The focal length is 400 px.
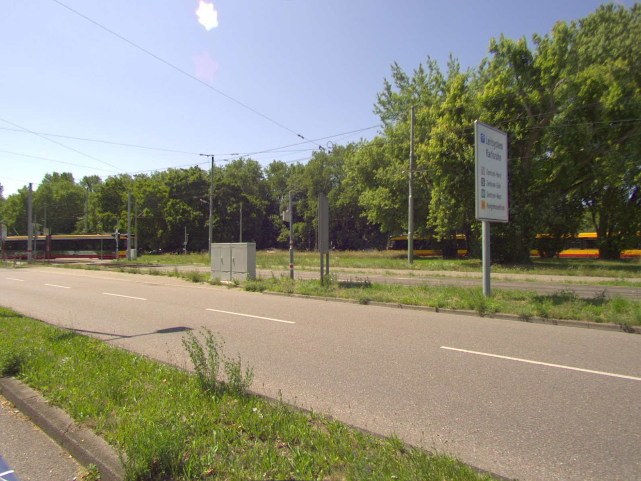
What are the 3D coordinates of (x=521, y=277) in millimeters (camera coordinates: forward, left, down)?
(19106, -9155, 1675)

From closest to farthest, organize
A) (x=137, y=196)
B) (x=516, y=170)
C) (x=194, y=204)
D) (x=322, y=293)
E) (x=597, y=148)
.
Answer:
1. (x=322, y=293)
2. (x=597, y=148)
3. (x=516, y=170)
4. (x=194, y=204)
5. (x=137, y=196)

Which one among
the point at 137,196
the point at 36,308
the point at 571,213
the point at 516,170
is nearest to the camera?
the point at 36,308

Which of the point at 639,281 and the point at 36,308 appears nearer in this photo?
the point at 36,308

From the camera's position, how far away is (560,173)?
24097 mm

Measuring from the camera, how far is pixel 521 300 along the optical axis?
10.3 m

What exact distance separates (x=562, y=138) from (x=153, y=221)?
7061 cm

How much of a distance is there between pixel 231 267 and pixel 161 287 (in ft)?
10.1

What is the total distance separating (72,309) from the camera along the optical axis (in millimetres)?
9501

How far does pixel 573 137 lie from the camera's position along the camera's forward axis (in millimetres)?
23414

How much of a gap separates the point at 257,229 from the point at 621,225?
57.3 m

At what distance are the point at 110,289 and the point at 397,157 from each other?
1315 inches

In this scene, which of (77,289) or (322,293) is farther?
(77,289)

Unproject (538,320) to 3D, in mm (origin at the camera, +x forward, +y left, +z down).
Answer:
(8728, -4522, 1626)

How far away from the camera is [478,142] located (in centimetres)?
1007

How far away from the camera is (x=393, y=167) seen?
3876 cm

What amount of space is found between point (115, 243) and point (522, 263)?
4612cm

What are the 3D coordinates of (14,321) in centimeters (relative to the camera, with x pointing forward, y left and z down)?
(700, 567, 145)

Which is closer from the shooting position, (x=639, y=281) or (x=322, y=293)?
(x=322, y=293)

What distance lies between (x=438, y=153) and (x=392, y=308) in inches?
664

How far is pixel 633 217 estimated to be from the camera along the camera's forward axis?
112ft

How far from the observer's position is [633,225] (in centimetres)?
3349

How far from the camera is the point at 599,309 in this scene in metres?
8.73
